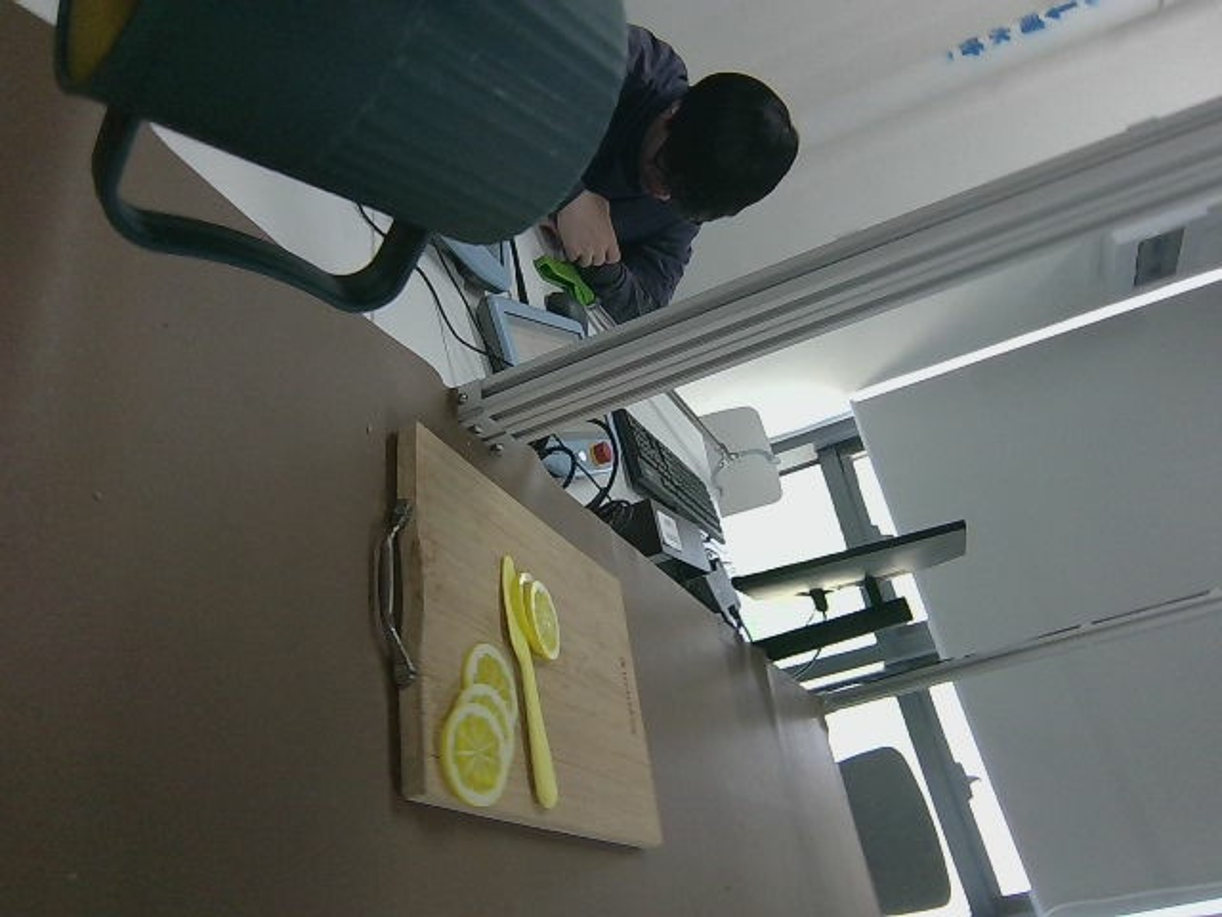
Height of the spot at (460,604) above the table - 0.6 inches
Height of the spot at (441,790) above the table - 0.7 inches
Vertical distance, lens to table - 11.9 inches
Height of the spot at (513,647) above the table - 0.7 inches
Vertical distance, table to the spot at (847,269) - 12.0 inches
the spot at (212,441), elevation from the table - 0.0 inches
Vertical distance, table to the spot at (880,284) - 12.7 inches
